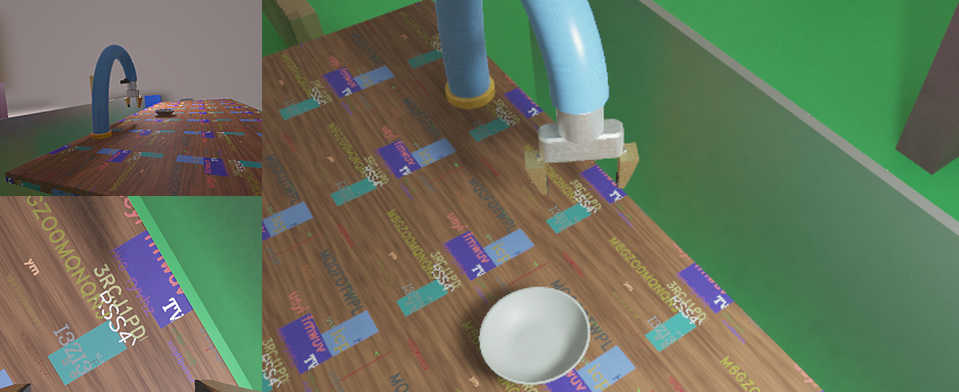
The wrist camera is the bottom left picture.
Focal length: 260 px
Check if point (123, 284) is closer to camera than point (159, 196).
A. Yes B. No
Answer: A
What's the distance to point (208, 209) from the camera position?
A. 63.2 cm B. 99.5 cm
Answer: A
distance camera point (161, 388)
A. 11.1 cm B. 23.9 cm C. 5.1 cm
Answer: B
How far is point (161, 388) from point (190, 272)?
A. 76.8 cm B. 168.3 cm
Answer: A
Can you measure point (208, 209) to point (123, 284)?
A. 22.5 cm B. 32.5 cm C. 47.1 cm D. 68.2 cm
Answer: C
